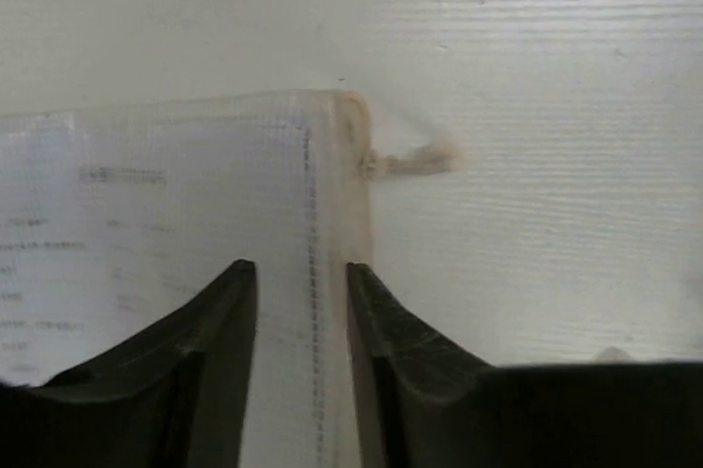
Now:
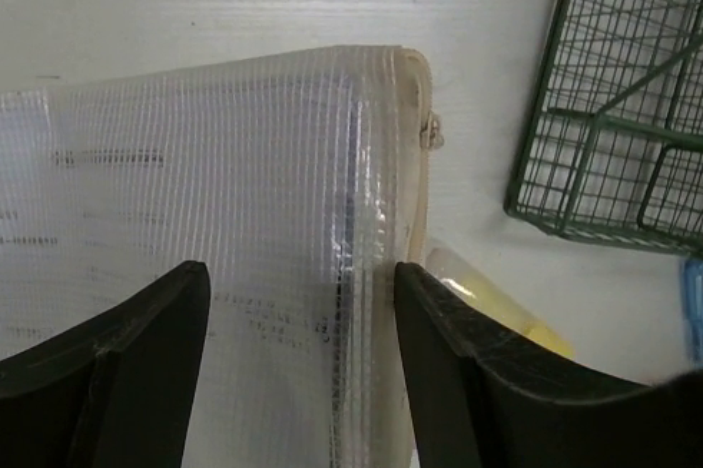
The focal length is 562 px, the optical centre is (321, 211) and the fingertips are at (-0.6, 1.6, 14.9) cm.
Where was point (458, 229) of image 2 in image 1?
[655, 341]
